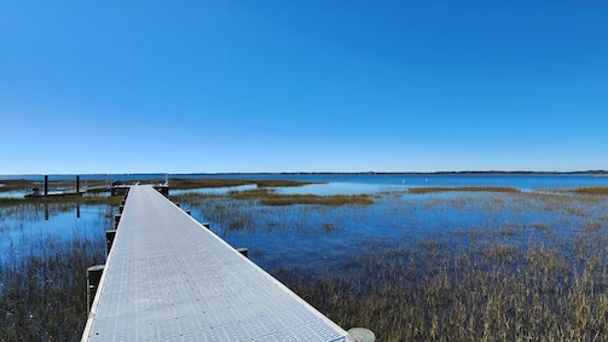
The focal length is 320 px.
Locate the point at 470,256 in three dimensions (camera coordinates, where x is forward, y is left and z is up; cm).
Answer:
(1078, -594, -306)

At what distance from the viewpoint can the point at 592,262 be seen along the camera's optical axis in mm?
9435

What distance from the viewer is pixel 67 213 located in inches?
875

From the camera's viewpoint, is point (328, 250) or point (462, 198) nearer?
point (328, 250)

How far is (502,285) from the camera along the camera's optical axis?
309 inches

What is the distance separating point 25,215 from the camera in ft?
67.5

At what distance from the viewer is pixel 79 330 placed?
6.14 m

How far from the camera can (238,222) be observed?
17637 mm

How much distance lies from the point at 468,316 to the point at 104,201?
30.9 m

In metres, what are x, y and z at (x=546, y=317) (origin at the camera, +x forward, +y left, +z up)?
(6.07, -4.95, -2.99)

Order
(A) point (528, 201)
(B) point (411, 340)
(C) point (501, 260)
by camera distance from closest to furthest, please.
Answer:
(B) point (411, 340) → (C) point (501, 260) → (A) point (528, 201)

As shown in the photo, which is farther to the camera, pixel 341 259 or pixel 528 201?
pixel 528 201

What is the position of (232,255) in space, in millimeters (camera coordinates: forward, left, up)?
(6933, 1517, -1854)

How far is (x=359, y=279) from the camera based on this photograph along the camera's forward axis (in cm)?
884

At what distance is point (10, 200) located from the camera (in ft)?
94.2

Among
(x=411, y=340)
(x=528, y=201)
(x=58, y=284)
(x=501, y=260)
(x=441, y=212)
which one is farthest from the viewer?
(x=528, y=201)

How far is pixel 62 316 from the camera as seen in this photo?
666 centimetres

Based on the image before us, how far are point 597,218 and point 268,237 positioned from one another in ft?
63.6

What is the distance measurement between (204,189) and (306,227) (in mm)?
35652

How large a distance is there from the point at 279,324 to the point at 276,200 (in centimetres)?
2620

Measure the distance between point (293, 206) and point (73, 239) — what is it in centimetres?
1458

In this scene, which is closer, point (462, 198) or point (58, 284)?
point (58, 284)

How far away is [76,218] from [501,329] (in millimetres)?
22709
